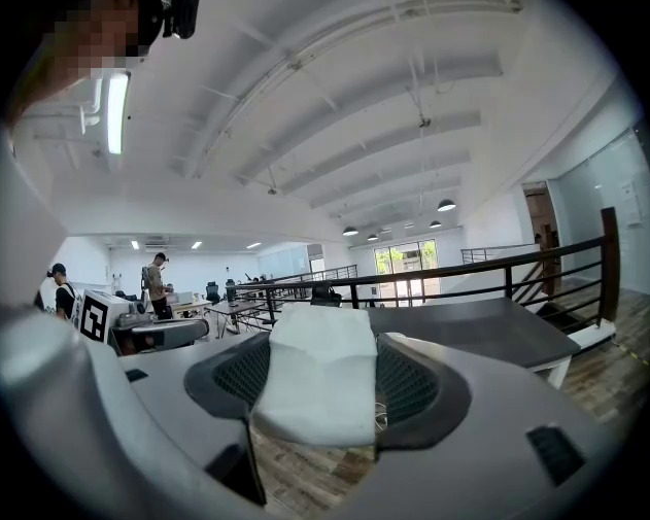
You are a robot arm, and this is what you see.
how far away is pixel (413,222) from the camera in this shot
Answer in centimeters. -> 634.0 cm
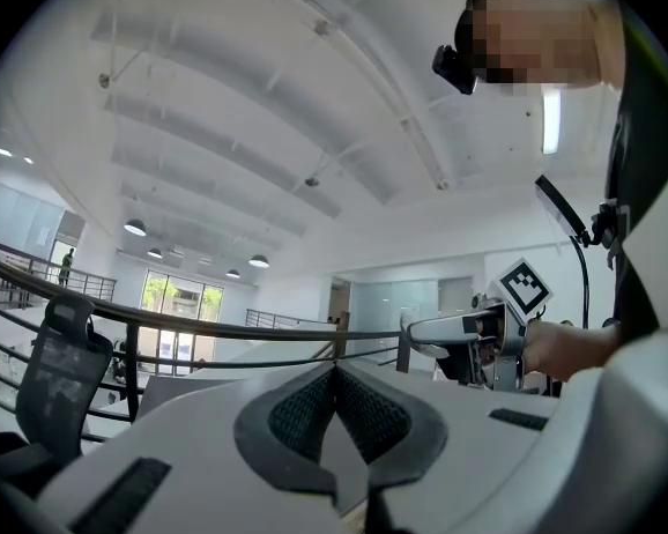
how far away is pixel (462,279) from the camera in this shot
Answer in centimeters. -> 400.1 cm
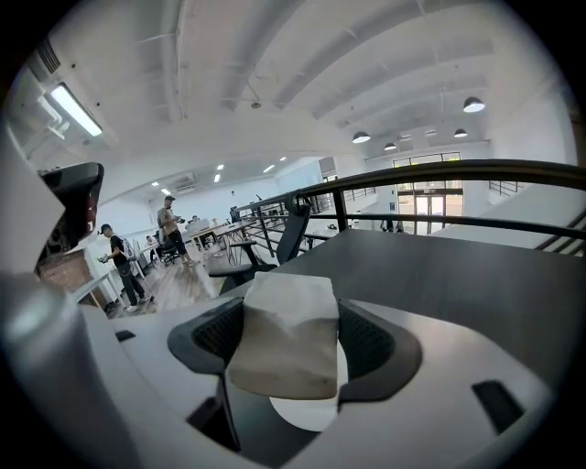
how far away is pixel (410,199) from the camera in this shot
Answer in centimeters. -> 592.4 cm
